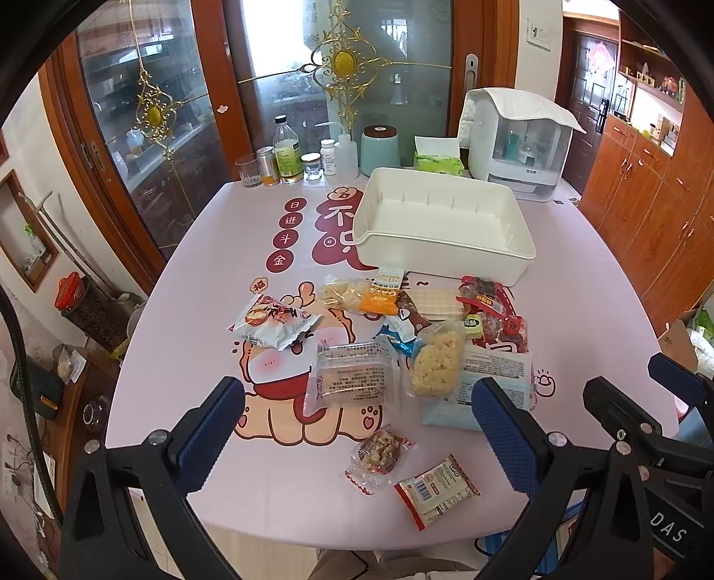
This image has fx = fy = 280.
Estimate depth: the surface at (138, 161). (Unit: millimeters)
674 mm.

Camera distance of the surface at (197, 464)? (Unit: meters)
0.064 m.

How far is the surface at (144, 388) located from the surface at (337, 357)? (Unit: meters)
0.344 m.

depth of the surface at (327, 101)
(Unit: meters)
0.593 m.

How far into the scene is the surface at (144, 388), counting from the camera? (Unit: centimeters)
34.8 cm.

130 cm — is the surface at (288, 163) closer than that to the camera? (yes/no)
Yes.

